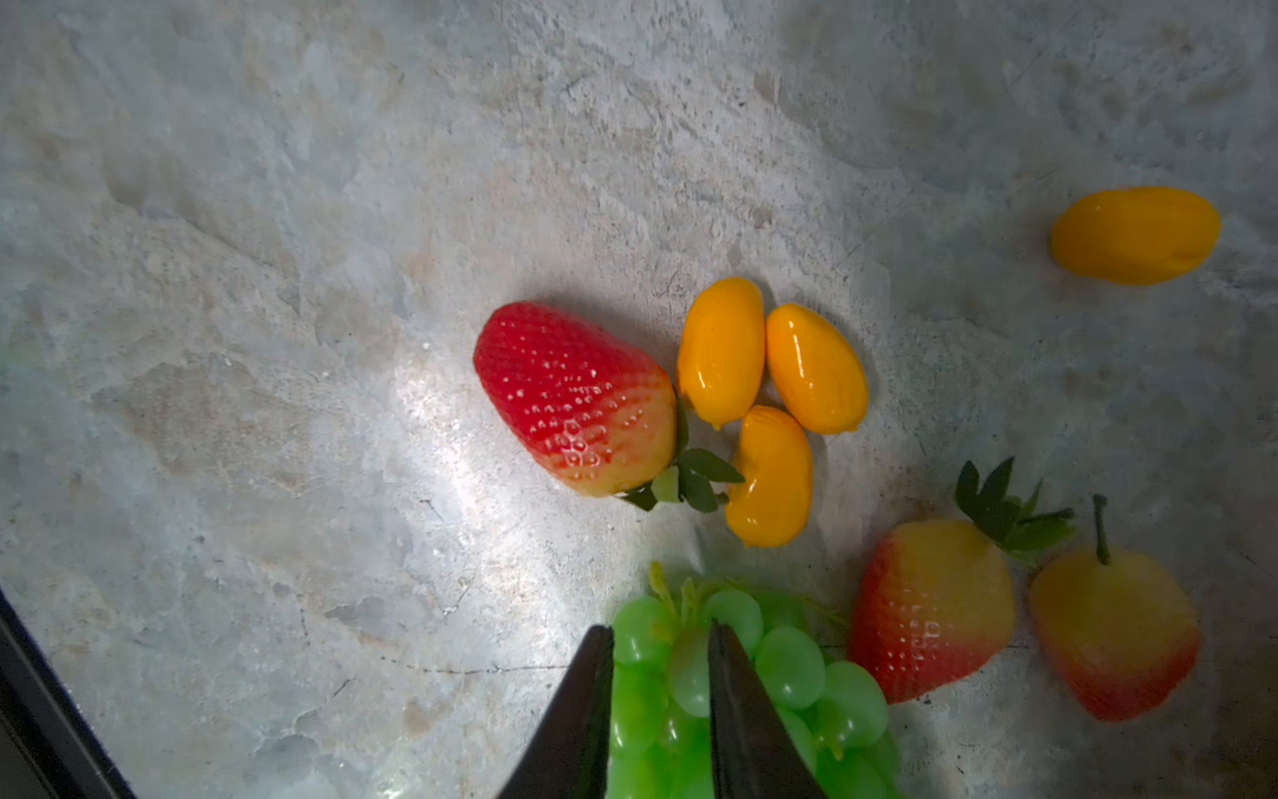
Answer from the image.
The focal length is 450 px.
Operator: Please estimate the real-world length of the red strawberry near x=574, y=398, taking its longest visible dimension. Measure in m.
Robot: Around 0.059 meters.
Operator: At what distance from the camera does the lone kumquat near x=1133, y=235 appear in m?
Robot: Around 0.121 meters.
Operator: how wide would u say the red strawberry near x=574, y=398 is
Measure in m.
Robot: Around 0.036 meters.
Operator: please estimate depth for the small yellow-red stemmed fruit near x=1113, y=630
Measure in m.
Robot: Around 0.127 meters.
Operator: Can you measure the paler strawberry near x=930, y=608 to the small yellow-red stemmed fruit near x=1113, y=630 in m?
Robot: Around 0.056 meters.
